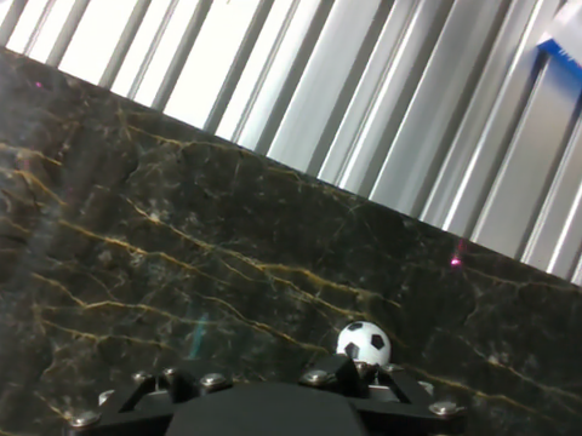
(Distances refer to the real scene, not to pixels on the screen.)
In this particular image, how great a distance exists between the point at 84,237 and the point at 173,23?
0.540 ft

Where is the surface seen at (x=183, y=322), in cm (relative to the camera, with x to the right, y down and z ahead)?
(-7.5, 7.3, 37.9)

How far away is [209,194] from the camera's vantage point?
15.12 inches

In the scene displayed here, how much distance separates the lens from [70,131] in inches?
14.96

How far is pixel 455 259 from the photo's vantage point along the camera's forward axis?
1.287 feet

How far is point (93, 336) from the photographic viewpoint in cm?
37.5

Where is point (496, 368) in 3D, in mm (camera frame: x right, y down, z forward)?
(144, 106, 390)

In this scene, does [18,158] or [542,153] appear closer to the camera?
[18,158]

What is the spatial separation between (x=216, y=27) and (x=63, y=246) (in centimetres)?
18.9

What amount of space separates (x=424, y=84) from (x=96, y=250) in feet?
0.86

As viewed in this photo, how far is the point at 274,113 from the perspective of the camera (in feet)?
1.28

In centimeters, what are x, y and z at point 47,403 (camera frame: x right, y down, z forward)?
(-16.6, 12.7, 37.3)

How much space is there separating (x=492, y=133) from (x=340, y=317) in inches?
6.78

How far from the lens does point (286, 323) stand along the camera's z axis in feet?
1.26

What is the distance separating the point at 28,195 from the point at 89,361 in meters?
0.12

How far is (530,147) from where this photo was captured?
0.40 m

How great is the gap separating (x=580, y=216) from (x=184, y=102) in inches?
11.60

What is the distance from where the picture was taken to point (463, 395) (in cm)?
38.8

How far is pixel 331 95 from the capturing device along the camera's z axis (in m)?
0.39
